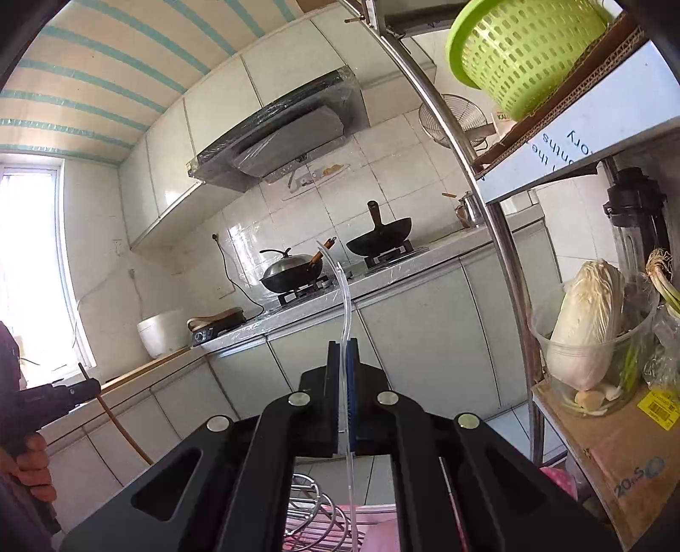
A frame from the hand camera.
**Given the surface at [145, 194] and the surface at [404, 412], return the one closer to the camera.**
surface at [404, 412]

**depth of the surface at [218, 111]
Report lengths in millimetres. Just the number.**
1112

**I'd like the distance from the camera to the surface at [449, 182]. Report lengths in millimetres. Just the number.**
1305

**Depth of the surface at [384, 203] from the viewer (millimetres)? Just the number.**
1405

**How far is it from the surface at [384, 203] over to the surface at [449, 182] (millimetres)? Just the number.**
396

**Where along the depth axis is the surface at [231, 129], counting from the camera (millimetres)? Just the number.**
983

**Please report the distance between the lens and the surface at [531, 179]. Report lengths in millimetres. Just the number.**
204

**Distance, the surface at [145, 194] to the surface at [531, 179] (millimetres)? Just the number.**
1885

